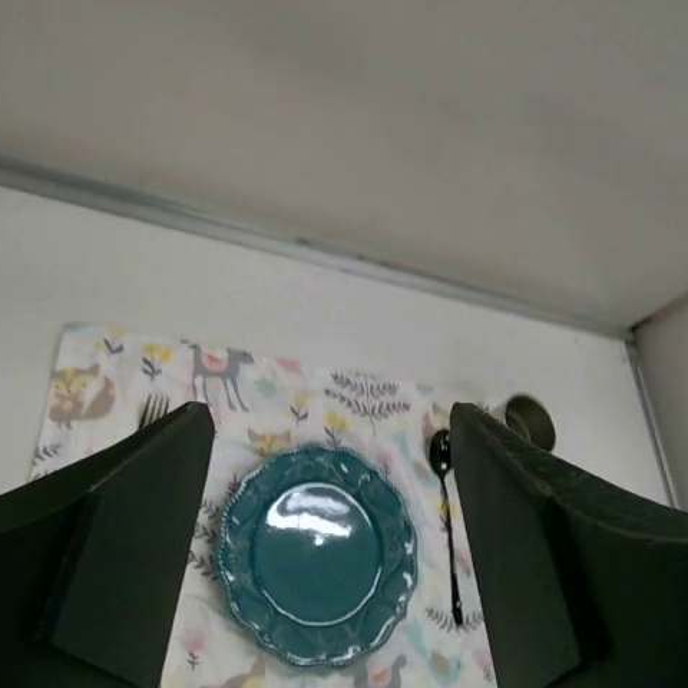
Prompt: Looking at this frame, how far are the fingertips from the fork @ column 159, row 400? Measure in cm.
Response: It measures 43.1 centimeters.

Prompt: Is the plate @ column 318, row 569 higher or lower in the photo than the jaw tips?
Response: The plate @ column 318, row 569 is lower in the photo.

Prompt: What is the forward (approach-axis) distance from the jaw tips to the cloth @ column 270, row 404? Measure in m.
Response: Roughly 0.247 meters ahead of the tips.

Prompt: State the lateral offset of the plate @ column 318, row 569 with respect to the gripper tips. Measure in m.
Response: I'd say 0.023 meters to the left.

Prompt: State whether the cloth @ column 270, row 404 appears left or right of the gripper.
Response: Left, as far as I can tell.

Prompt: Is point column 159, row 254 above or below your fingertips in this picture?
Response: Point column 159, row 254 appears above the fingertips in the picture.

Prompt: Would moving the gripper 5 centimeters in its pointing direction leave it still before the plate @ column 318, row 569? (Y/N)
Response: Y

